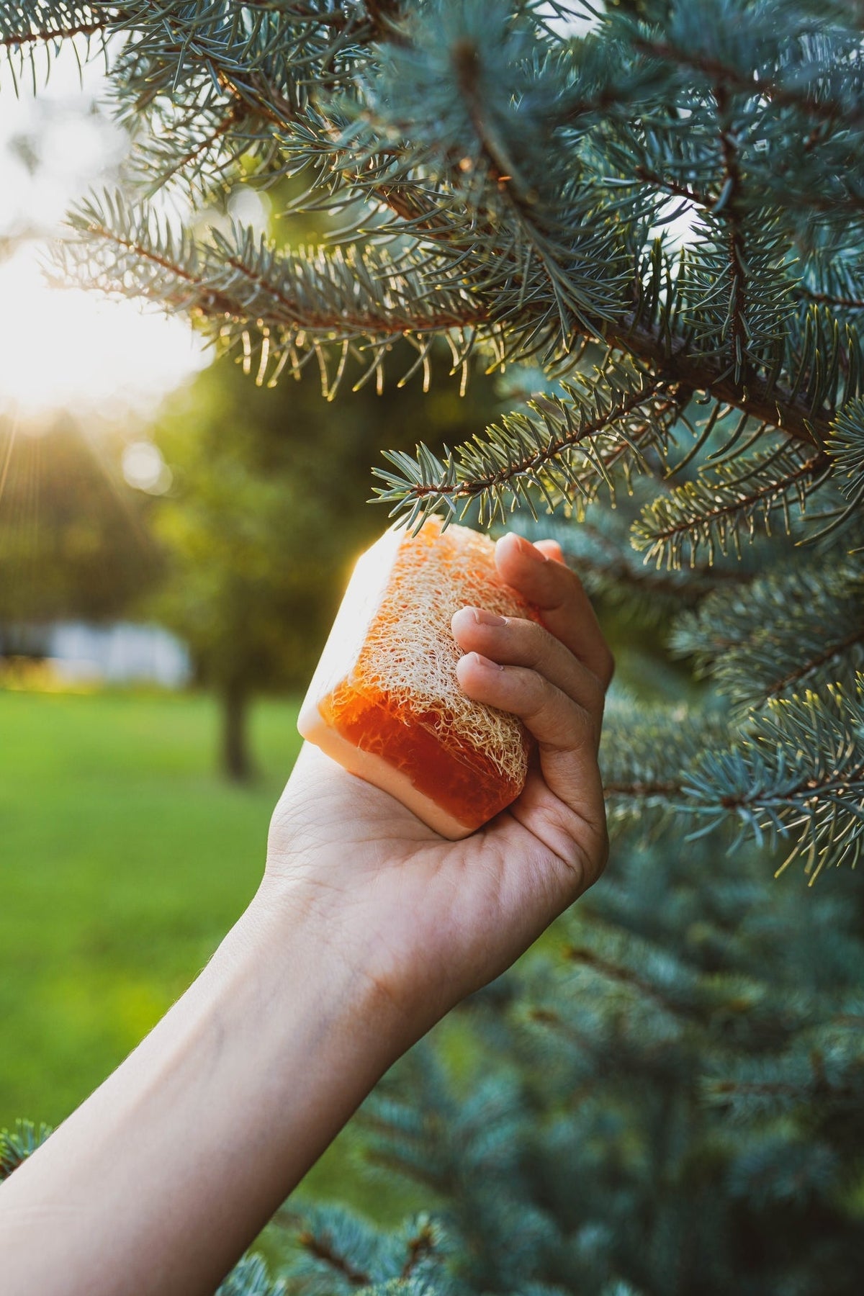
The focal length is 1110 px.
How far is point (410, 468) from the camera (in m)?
0.219
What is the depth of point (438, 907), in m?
0.267
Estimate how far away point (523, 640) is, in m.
0.263
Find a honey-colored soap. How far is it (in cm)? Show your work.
Pixel: (417, 683)
Edge pixels: (402, 531), (438, 831)
Size in pixels = sqrt((438 - 402)^2 + (831 - 531)^2) = 302 px
Real size: about 7.2 cm
Depth = focal length * real size / size in pixels = 1110 * 7.2 / 302 = 26.5 cm
